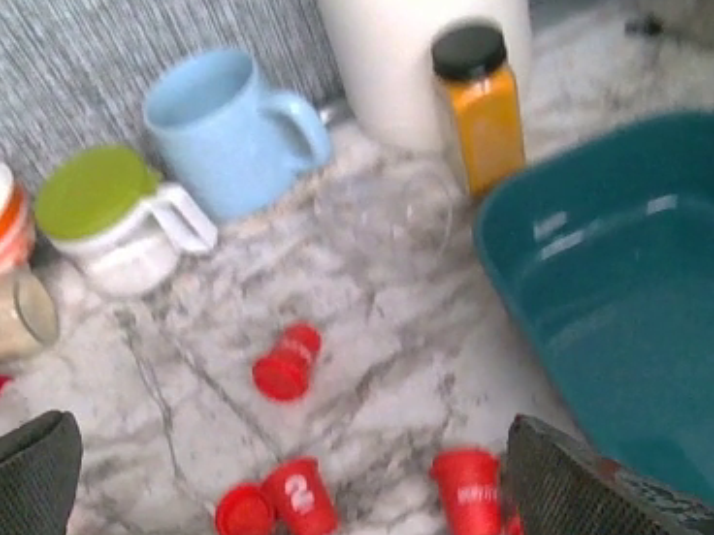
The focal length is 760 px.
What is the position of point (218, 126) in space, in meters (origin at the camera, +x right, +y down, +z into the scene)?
(-0.092, -0.092, 0.507)

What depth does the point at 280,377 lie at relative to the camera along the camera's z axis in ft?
1.445

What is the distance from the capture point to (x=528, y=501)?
135 millimetres

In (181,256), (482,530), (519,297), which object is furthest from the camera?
(181,256)

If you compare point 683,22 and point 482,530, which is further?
point 683,22

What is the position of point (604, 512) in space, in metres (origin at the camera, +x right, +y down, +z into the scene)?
(0.034, 0.033, 0.103)

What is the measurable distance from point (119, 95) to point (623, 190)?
387mm

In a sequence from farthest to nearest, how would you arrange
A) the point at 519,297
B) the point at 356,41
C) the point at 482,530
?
the point at 356,41, the point at 519,297, the point at 482,530

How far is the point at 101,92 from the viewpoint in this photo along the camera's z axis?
60.2 centimetres

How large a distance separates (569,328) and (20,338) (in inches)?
14.13

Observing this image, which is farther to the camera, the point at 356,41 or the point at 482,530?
the point at 356,41

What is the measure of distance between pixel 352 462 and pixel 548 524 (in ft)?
1.004

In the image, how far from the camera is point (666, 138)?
17.67 inches

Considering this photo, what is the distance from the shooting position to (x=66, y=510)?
13.7cm

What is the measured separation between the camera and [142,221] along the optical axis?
51.1 centimetres

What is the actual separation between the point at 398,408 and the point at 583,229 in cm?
15.8

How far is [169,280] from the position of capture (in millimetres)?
551

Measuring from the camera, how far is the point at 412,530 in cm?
39.0

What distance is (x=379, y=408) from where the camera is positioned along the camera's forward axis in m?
0.441

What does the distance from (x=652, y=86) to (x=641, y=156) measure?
0.397 feet

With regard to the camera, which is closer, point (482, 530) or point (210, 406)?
point (482, 530)

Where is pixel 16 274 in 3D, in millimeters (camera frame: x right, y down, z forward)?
(-241, 5, 523)

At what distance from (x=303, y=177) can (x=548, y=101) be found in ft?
0.603
